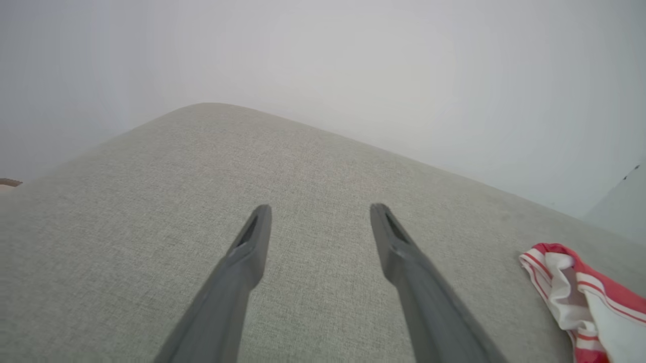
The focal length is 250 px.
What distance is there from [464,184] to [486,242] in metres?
0.152

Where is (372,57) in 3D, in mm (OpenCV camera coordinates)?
(113, -258, 549)

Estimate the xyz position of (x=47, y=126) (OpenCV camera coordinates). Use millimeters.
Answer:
(-830, -142, 714)

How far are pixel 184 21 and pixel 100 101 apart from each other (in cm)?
36.7

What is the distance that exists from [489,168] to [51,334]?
0.792 meters

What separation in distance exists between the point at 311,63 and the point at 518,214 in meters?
0.498

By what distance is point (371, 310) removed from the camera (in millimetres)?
197

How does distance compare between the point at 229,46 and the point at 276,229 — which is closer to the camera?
the point at 276,229

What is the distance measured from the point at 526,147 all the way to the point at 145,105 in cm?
101.4

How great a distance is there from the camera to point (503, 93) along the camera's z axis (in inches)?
21.57

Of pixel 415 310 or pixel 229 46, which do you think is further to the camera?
pixel 229 46

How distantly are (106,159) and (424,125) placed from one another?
0.608 metres

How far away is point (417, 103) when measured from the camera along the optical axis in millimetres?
586

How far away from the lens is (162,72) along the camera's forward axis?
0.636 metres

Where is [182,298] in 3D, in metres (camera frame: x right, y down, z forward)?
(-0.097, 0.088, 0.172)

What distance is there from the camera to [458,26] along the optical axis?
495 millimetres

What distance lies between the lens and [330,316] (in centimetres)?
18.7

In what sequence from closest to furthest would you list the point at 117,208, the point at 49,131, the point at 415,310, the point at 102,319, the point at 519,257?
the point at 415,310, the point at 102,319, the point at 117,208, the point at 519,257, the point at 49,131

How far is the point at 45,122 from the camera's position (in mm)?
710

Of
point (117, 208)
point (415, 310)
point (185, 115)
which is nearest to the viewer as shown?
point (415, 310)

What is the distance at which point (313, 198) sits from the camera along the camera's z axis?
0.285 meters

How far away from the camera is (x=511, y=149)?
0.608 meters

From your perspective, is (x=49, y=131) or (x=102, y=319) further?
(x=49, y=131)
